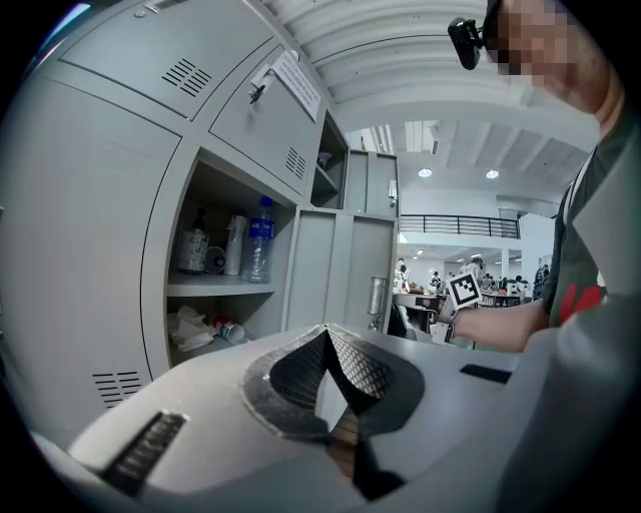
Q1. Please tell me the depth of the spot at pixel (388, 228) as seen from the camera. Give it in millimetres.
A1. Close to 356 millimetres.

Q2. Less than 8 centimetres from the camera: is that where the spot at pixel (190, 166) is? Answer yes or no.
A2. No.

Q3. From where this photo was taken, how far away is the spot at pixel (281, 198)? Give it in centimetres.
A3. Approximately 33.9 centimetres.

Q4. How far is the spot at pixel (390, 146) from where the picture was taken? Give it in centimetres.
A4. Roughly 391.0 centimetres.

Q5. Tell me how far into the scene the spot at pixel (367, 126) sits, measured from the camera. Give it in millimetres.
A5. About 1234 millimetres.

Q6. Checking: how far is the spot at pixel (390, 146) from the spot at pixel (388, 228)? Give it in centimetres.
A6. About 520.7 centimetres, straight-line.

